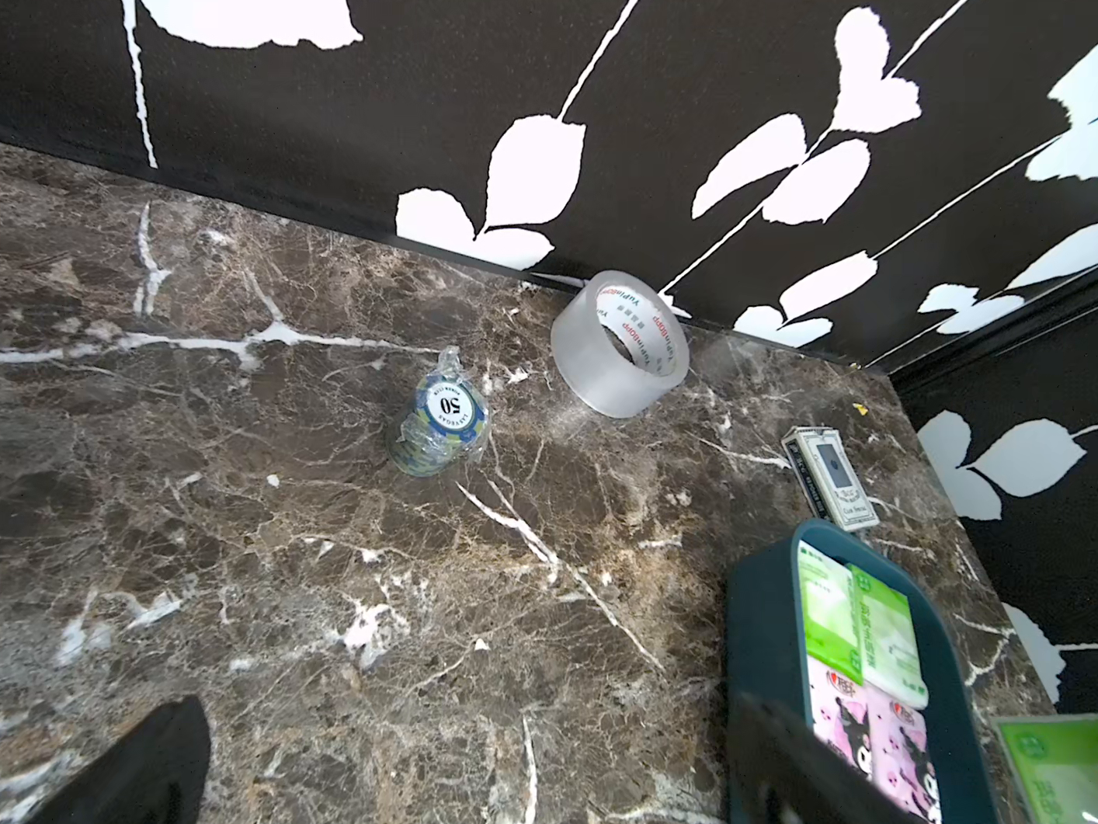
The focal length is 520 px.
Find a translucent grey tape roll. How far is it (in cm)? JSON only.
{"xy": [618, 305], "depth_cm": 42.7}
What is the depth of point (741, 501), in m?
0.43
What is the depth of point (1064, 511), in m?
0.60
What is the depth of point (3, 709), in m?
0.19
